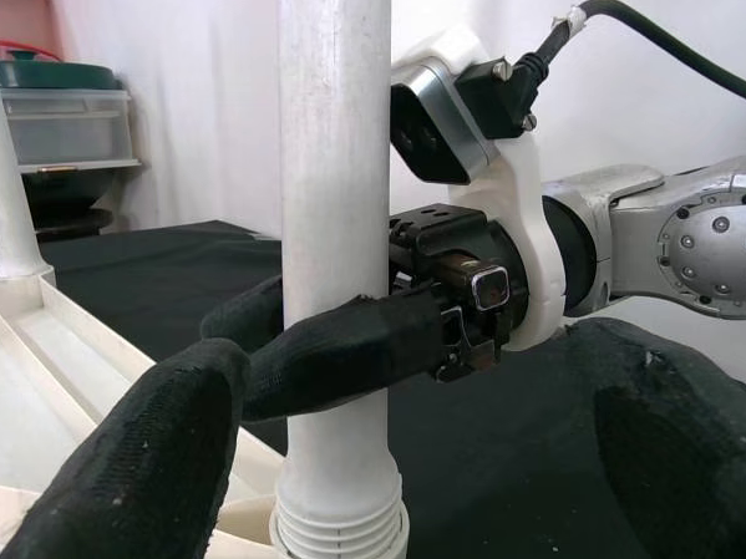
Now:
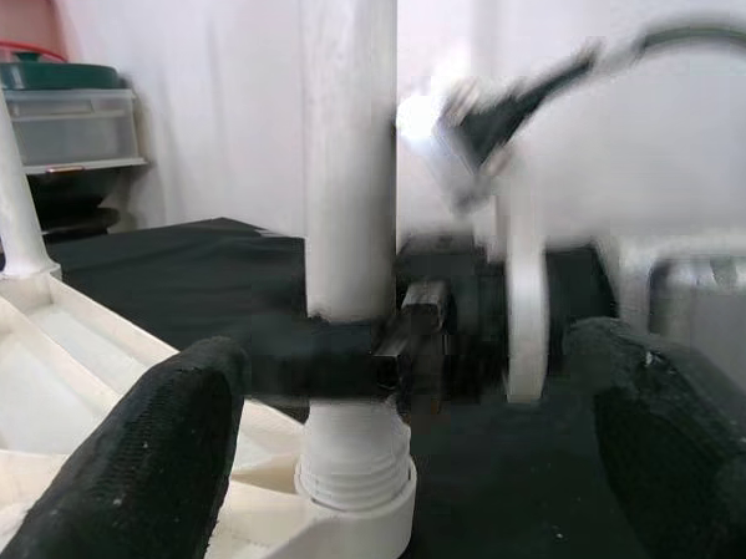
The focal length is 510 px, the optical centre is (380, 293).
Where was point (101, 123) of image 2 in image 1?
[95, 124]
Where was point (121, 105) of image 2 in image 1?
[116, 106]
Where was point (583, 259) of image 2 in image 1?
moved
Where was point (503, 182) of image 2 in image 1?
moved
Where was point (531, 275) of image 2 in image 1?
moved
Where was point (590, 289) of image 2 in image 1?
moved
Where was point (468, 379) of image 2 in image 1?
moved
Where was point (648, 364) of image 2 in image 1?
on the gripper
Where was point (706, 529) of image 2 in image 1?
on the gripper
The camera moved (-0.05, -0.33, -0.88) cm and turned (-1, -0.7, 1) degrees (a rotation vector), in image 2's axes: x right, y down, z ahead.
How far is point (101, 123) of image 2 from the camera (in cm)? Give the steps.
Match in image 1: (95, 124)
Lens distortion: small
With the camera's turn undone = (95, 124) rotated by (1, 0.7, -1) degrees = (99, 120)
Shift in y = 120 − 123 = -3 px, too small to triangulate
Depth ≈ 103.2 cm
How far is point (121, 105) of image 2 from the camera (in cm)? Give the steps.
Match in image 1: (116, 106)
Lens distortion: small
With the camera's turn undone = (116, 106) rotated by (1, 0.7, -1) degrees = (119, 102)
Shift in y = 102 − 105 = -3 px, too small to triangulate
Depth ≈ 104.0 cm
